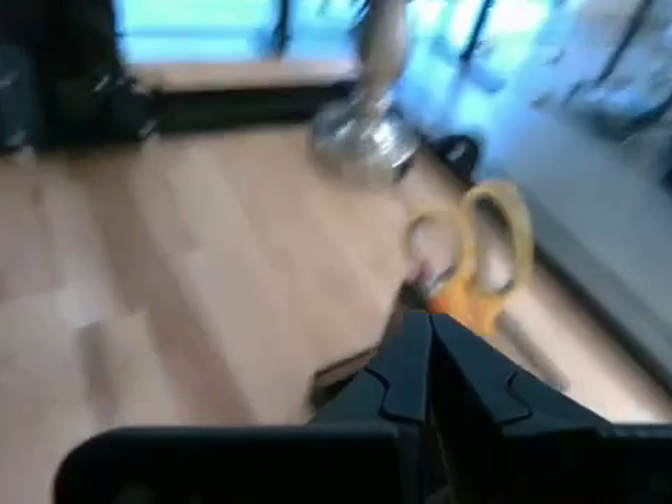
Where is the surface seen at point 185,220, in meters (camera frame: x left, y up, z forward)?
(0.135, 0.028, 0.429)

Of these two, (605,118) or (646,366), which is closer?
(646,366)

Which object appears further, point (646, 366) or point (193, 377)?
point (646, 366)

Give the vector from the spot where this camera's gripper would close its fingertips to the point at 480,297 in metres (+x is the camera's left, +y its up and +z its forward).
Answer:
(-0.069, -0.010, 0.173)

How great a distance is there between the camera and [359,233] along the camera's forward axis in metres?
0.456

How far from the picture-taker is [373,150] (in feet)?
1.652

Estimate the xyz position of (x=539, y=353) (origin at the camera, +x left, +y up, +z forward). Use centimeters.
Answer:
(-17.9, -9.0, 38.1)

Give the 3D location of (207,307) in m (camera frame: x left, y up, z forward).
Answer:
(0.098, -0.043, 0.366)

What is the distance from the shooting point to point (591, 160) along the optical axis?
2525mm

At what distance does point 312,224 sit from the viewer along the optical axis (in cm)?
45.3

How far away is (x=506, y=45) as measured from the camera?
3717 millimetres

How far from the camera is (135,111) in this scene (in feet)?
1.605

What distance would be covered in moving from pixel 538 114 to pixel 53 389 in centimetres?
313.1

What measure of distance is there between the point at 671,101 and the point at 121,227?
142.47 inches

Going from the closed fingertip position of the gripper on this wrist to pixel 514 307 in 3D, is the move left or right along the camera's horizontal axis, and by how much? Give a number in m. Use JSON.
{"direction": "right", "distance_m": 0.146}

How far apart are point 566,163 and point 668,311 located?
1056 millimetres

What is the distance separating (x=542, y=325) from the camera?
1.327 ft

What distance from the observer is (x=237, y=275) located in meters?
0.394

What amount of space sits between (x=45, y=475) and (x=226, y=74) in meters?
0.483

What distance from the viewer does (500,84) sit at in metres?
3.081

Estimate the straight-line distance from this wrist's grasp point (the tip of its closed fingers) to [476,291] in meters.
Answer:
0.188

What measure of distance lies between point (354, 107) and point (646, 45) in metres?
3.684

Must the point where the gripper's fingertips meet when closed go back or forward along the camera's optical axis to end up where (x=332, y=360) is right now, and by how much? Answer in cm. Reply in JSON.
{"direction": "forward", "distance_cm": 24.1}

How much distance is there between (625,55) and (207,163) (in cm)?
381.0

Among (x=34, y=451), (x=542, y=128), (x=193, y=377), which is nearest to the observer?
(x=34, y=451)

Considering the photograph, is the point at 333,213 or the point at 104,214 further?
the point at 333,213

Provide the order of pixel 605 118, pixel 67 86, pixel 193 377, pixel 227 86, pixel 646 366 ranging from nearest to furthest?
pixel 193 377 < pixel 646 366 < pixel 67 86 < pixel 227 86 < pixel 605 118
